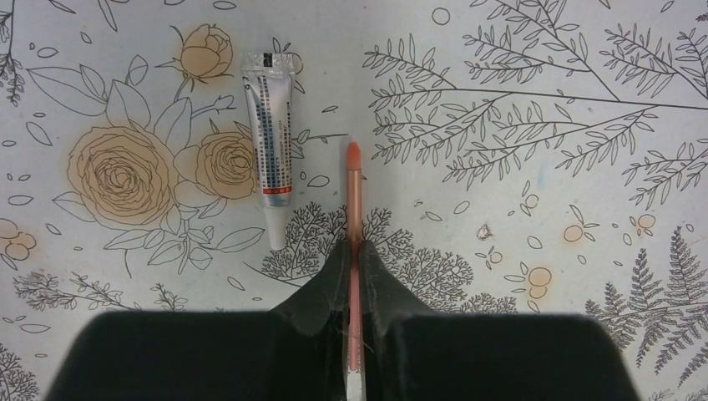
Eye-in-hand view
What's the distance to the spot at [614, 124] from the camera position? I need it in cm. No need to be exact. 14 centimetres.
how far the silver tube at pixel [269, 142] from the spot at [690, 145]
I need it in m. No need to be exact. Roughly 0.17 metres.
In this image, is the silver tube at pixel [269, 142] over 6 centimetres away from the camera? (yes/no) yes
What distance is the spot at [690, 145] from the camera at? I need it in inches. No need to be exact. It's roughly 6 inches from the lens.
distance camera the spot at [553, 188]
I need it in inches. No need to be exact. About 6 inches.
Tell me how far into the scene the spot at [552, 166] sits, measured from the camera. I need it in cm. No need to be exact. 15 centimetres, roughly.
